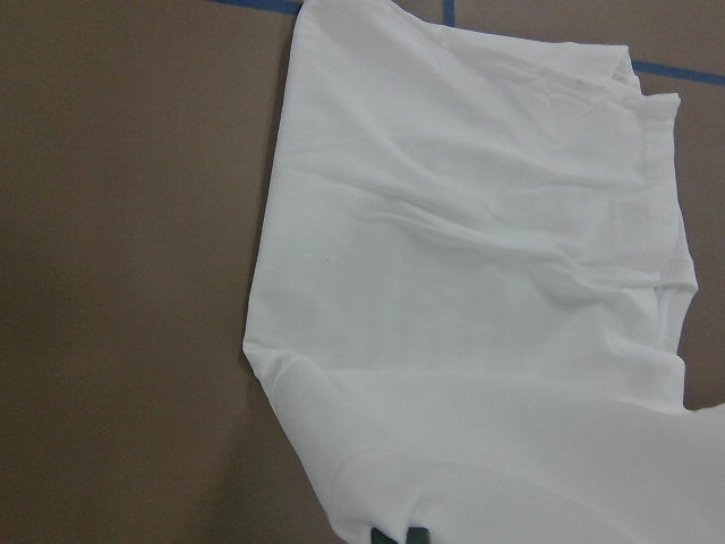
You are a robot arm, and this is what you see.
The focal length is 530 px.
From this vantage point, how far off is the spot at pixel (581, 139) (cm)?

42.4

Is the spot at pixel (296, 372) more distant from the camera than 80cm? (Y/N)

N

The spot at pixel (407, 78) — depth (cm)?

39.8

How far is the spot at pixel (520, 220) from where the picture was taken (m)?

0.405

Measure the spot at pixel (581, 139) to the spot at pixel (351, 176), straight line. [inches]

7.6

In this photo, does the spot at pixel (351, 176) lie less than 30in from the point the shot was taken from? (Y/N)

Y

